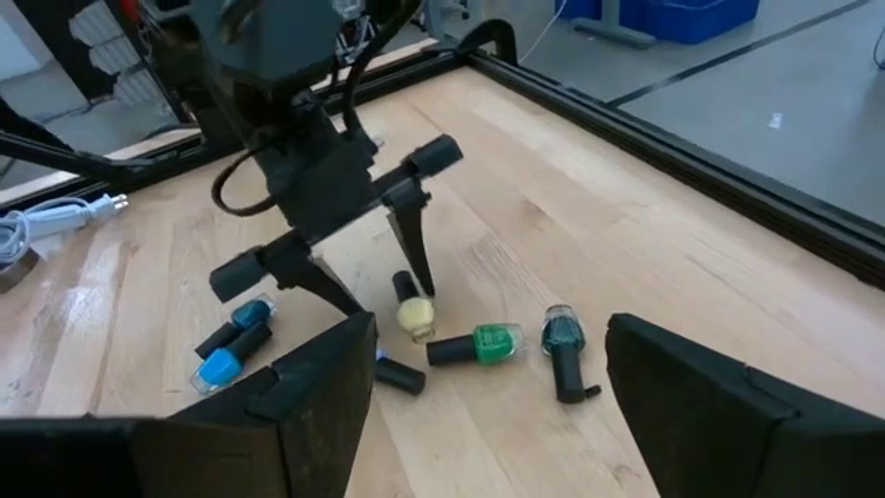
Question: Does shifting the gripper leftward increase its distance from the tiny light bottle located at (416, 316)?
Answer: nope

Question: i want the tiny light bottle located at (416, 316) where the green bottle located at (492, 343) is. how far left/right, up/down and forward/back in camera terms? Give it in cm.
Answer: 4.9 cm to the right, 1.3 cm down, 2.6 cm back

